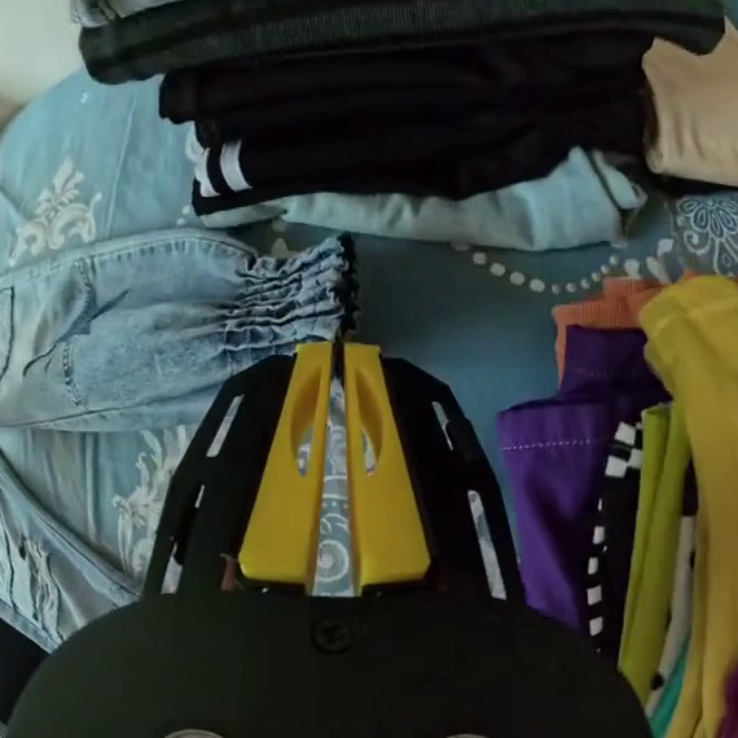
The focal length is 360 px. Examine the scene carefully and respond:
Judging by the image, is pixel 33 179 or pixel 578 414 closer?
pixel 578 414

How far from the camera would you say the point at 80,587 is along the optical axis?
1.016 feet

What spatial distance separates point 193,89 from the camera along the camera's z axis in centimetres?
16.6

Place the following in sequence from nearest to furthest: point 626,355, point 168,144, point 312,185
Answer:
point 626,355 < point 312,185 < point 168,144

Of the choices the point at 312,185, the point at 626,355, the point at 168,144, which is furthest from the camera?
the point at 168,144

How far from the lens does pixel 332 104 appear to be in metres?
0.199

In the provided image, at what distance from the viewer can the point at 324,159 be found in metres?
0.232

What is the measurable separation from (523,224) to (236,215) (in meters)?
0.242

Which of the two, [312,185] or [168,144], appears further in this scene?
[168,144]

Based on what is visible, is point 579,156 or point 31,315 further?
point 31,315

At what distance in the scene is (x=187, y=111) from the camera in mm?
177

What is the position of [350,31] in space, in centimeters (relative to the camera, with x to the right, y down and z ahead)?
(-0.6, -17.3, 13.8)

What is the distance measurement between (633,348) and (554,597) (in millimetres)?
159

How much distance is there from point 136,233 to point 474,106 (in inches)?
14.66

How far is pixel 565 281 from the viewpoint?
0.258 m

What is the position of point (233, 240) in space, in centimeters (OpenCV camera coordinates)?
(-12.4, -11.9, 30.9)

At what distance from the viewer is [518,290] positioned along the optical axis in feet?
0.870

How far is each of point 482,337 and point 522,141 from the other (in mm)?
145

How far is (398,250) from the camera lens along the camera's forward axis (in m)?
0.287

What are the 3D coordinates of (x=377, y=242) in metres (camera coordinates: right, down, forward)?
(0.008, -0.104, 0.290)

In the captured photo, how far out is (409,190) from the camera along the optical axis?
0.854ft

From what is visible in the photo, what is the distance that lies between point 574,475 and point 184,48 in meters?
0.324

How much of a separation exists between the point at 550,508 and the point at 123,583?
40.1cm
